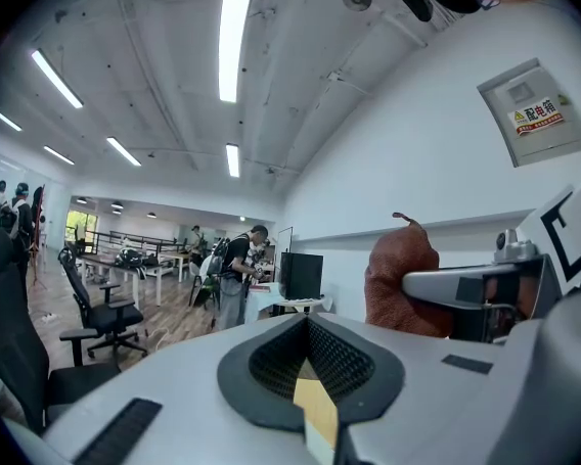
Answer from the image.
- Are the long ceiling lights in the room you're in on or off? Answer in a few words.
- They are on
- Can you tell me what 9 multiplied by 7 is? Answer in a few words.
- It is 63
- Say the depth of the cloth @ <398, 282>. Use feet.
- I'd estimate 0.4 feet.
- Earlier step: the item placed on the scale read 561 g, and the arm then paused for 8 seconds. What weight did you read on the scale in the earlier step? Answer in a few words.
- 561 g
- Distance from camera: which is greater, pixel <396, 225> or pixel <308, 211>?
- That's pixel <308, 211>.
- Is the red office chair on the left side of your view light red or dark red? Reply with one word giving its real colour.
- Black
- I need the depth offset of pixel <274, 201> relative to pixel <436, 283>, please. Use feet.
- 15.9 feet.
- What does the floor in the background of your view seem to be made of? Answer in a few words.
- Wood or wood-look planks
